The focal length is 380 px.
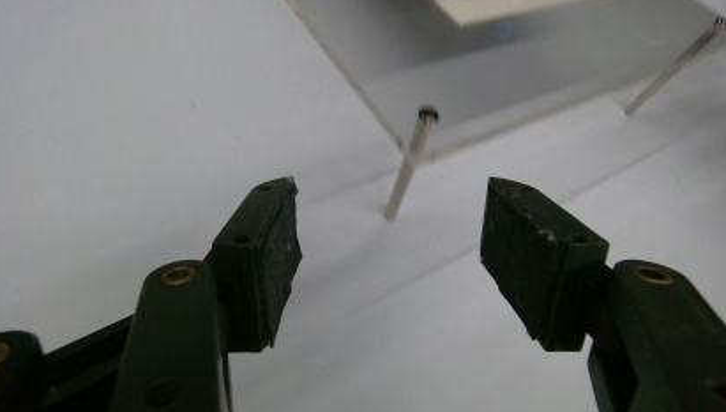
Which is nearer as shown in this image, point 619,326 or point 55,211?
point 619,326

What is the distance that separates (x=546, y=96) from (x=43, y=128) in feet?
0.895

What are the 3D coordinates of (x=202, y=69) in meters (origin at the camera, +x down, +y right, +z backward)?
(-0.069, -0.081, -0.194)

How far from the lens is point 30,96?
0.167 meters

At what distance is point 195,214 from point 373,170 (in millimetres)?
86

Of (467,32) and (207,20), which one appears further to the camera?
(467,32)

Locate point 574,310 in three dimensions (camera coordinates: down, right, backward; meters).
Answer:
(0.021, 0.044, -0.078)

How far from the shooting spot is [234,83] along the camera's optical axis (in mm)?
195

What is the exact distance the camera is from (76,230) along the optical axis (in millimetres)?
151

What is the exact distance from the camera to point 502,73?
247 mm

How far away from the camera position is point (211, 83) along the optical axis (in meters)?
0.192

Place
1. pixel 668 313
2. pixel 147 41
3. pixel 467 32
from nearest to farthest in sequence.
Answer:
1. pixel 668 313
2. pixel 147 41
3. pixel 467 32

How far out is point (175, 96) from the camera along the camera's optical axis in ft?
0.605

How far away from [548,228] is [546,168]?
16.4 centimetres

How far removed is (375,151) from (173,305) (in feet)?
0.490

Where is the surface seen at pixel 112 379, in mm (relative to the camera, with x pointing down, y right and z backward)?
(29, -41, -63)

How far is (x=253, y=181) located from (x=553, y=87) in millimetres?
205

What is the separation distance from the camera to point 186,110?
18.3 centimetres

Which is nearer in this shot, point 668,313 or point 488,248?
point 668,313

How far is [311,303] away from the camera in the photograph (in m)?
0.162

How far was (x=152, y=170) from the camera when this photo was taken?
0.168 meters

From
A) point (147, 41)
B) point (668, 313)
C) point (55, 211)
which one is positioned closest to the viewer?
point (668, 313)

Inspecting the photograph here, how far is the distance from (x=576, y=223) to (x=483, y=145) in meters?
0.147
